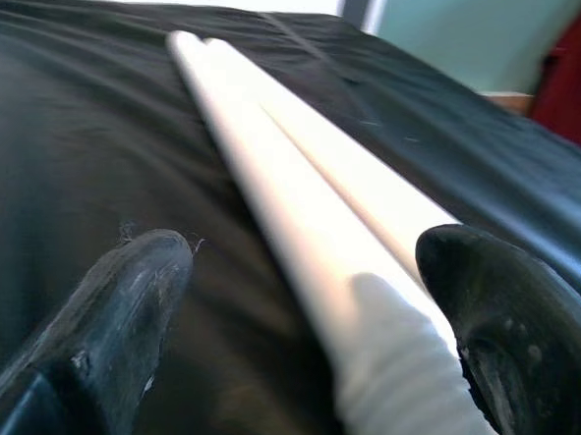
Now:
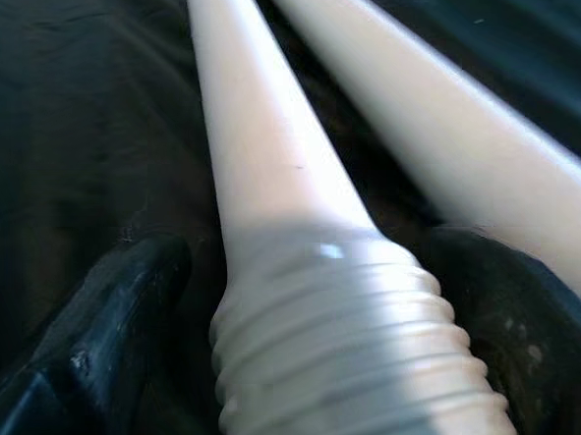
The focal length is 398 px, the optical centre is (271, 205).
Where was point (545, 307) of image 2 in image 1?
on the gripper
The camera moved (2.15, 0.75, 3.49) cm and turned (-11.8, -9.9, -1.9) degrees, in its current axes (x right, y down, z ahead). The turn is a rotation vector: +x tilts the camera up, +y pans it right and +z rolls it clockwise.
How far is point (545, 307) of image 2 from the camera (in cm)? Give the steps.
In image 1: it moves with the camera, so can't triangulate
Depth: about 6.3 cm
